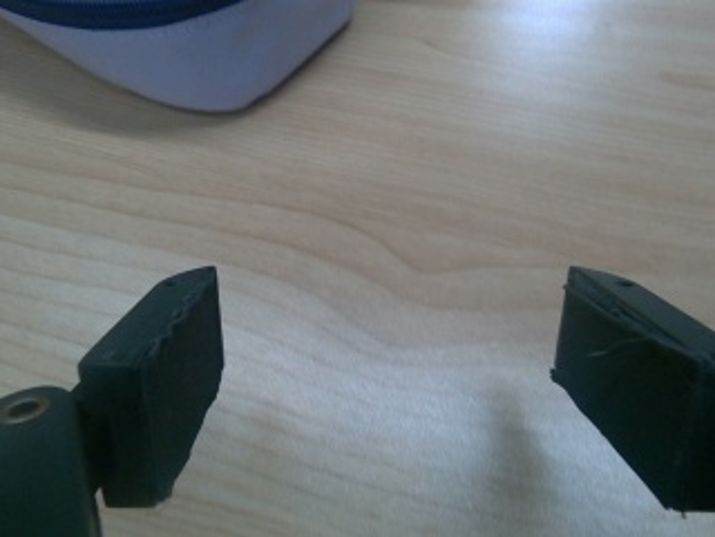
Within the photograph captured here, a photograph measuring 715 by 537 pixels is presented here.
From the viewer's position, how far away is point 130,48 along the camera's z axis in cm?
15.5

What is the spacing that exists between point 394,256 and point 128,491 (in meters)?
0.097

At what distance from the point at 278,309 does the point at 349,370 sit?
27 millimetres

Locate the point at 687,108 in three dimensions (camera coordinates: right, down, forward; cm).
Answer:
(11.8, -5.7, 17.5)

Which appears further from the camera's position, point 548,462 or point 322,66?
point 322,66

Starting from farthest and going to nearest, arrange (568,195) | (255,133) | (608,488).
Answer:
(255,133) > (568,195) > (608,488)

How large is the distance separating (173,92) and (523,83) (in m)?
0.129

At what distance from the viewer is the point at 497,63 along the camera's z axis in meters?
0.192

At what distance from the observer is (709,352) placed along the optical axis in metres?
0.065

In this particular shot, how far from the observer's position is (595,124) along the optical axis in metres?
0.172

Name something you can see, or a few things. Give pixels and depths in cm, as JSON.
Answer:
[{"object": "case", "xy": [177, 45], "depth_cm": 15.3}]

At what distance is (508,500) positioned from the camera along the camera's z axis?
11.0 cm

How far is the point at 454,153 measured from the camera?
167mm

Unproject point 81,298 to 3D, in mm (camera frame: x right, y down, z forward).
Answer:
(-81, 9, 141)

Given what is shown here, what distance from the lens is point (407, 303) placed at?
0.137 meters

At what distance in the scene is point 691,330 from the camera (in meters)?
0.070

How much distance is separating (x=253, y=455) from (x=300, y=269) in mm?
53

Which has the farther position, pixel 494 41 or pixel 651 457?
pixel 494 41
